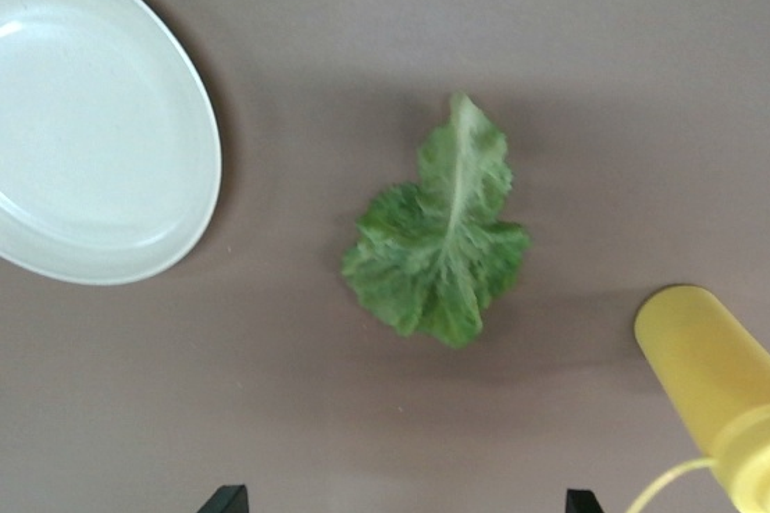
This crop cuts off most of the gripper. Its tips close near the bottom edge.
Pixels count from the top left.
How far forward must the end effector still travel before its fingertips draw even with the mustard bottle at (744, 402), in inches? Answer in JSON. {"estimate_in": 4.5}
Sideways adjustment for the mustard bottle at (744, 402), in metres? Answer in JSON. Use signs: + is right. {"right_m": 0.167}
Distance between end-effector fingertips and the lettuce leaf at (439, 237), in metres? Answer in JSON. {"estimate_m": 0.223}
